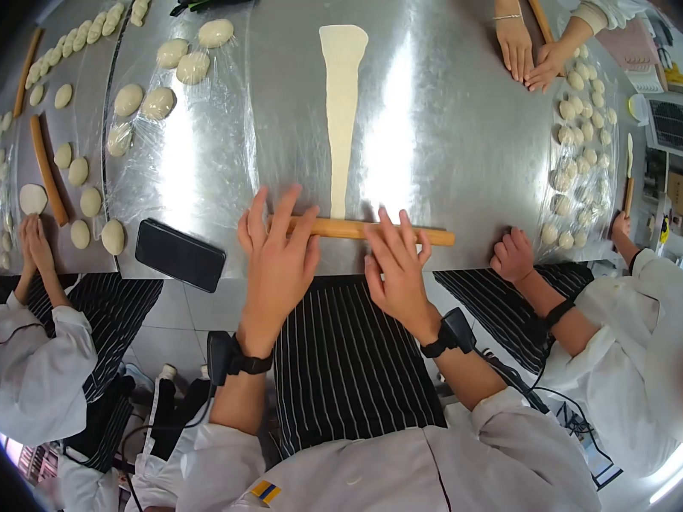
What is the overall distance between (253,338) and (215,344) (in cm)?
5.4

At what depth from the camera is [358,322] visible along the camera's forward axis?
67.6 centimetres

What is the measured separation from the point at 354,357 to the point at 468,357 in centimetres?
27.8

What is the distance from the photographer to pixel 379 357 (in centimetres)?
57.4

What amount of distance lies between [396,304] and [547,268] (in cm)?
61.1

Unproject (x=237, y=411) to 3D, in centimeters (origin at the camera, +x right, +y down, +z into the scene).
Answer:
(-15.5, 22.5, 31.1)

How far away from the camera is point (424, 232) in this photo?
0.39 meters

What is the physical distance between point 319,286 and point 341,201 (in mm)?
487

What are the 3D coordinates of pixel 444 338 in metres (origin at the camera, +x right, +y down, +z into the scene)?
(0.159, 0.129, 0.373)

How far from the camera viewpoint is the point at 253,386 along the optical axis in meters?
0.33

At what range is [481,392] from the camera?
35.0 cm

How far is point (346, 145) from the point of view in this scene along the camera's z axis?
0.35 m

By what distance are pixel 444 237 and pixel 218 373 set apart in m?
0.39

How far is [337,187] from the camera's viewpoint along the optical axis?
380mm

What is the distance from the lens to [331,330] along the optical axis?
0.66 m

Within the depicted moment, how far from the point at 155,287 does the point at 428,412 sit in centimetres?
98.5

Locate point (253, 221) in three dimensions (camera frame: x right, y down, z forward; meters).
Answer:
(-0.112, -0.043, 0.316)

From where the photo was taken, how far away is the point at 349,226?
37.9 centimetres
